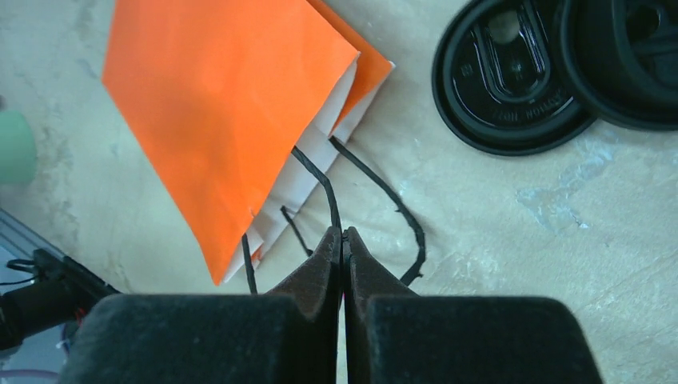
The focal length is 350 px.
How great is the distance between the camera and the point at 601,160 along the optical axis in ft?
0.565

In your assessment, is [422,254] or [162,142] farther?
[162,142]

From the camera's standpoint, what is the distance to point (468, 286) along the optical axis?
0.709 feet

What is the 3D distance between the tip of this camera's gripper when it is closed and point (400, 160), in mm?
91

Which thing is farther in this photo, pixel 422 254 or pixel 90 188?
pixel 90 188

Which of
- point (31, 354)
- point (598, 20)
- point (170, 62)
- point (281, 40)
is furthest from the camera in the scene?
point (31, 354)

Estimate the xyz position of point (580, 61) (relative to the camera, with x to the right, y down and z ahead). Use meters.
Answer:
(0.100, -0.058, 0.146)

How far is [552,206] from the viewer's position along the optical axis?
0.611ft

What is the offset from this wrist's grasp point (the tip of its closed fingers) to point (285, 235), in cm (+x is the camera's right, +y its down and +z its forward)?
(-4.7, 1.5, 13.1)

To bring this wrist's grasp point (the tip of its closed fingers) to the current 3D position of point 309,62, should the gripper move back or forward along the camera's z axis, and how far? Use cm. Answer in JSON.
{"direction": "forward", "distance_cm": 3.4}

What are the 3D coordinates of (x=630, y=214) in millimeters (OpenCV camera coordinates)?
(141, 8, 170)

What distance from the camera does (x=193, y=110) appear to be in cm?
25.5

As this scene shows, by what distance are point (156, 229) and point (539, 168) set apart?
35.9cm

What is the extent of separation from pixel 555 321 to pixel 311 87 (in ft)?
0.568

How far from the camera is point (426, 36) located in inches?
7.95

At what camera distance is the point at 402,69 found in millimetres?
212

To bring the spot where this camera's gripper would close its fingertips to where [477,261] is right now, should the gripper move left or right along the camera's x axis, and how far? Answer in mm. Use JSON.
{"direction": "right", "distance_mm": 82}

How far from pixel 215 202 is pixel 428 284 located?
0.527ft

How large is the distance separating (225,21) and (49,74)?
1.157 feet

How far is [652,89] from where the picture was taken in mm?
131

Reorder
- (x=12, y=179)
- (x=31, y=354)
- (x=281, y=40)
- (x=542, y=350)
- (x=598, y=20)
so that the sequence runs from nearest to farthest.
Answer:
(x=542, y=350) < (x=598, y=20) < (x=281, y=40) < (x=12, y=179) < (x=31, y=354)

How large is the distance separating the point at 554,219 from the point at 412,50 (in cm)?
12.6

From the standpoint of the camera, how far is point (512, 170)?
193mm

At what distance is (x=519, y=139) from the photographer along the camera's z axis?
0.575 feet

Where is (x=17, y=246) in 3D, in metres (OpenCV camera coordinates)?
(-0.532, 0.080, 0.558)

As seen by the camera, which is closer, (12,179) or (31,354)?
(12,179)

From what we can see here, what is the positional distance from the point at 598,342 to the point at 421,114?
160 millimetres
